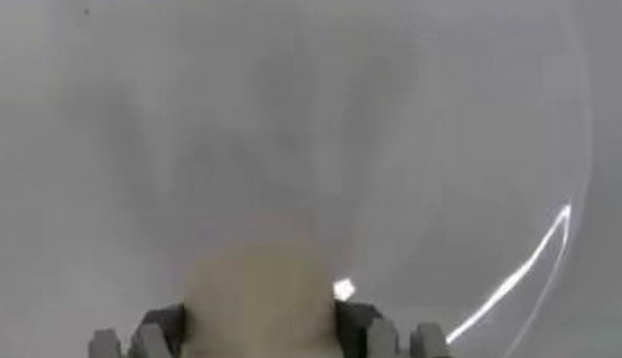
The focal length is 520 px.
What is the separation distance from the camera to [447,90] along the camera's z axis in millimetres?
272

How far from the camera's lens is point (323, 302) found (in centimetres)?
23.0

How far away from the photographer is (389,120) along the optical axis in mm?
269

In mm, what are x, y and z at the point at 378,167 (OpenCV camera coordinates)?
(33, -5, 267)

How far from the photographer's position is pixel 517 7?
27.4 centimetres

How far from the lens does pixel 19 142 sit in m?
0.229

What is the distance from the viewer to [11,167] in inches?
8.99

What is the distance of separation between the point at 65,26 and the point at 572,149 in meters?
0.257

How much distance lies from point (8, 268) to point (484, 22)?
26.0cm

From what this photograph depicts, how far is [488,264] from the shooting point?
273 millimetres

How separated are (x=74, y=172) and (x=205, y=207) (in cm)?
6.4

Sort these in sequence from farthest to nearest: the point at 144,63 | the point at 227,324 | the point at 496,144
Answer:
1. the point at 496,144
2. the point at 144,63
3. the point at 227,324

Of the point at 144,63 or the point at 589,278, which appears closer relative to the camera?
the point at 144,63

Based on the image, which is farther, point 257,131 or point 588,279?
point 588,279

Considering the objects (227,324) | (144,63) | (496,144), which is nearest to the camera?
(227,324)

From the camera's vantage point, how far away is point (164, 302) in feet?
0.808

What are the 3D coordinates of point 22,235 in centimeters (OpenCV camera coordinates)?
(-13.6, 2.7, 23.1)

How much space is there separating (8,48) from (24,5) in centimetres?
2.1

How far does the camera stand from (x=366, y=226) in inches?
10.44

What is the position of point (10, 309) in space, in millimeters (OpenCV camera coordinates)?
(-143, 62, 229)

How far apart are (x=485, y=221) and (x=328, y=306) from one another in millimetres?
97

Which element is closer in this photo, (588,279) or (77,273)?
(77,273)

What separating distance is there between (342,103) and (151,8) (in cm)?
10.3
